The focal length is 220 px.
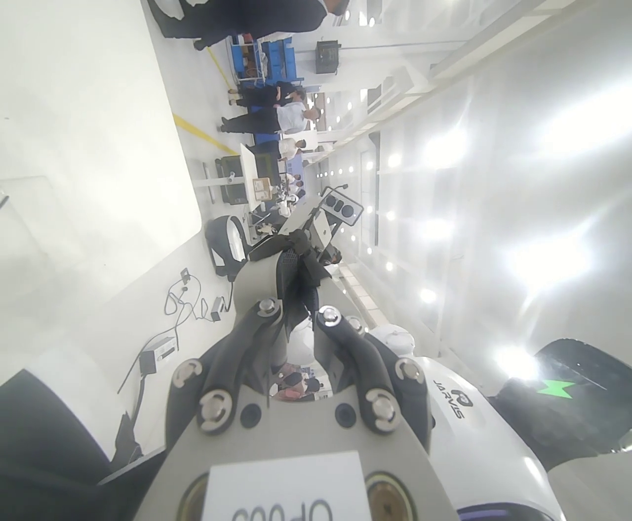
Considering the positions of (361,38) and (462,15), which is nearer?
(462,15)

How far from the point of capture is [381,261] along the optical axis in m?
6.64

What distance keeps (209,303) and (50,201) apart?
2202mm

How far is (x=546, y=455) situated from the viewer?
1.355 feet

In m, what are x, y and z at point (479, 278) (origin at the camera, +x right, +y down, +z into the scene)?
(3.265, 0.365, 4.100)

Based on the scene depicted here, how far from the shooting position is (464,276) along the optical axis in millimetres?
4357

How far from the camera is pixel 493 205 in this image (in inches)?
149.91

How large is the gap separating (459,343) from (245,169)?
5178 millimetres

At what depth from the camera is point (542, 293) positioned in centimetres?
329.1

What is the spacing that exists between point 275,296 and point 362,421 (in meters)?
0.06

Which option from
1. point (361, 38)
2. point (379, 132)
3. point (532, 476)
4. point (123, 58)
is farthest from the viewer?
point (379, 132)

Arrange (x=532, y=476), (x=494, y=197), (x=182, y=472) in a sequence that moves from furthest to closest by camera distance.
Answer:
(x=494, y=197), (x=532, y=476), (x=182, y=472)

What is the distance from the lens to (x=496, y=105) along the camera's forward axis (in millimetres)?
3695

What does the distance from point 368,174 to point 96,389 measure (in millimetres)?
7338

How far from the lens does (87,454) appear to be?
0.55m

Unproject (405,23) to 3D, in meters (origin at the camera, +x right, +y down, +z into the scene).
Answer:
(2.089, -4.840, 4.519)

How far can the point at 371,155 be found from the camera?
6.70 meters

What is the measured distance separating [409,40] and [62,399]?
268.68 inches

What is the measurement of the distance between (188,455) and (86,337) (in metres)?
1.34

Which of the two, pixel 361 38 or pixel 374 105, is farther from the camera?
pixel 374 105

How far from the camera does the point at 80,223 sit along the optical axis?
0.30 metres

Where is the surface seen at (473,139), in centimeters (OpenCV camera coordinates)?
(312.4, -220.0, 404.9)

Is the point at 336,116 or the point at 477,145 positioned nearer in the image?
the point at 477,145
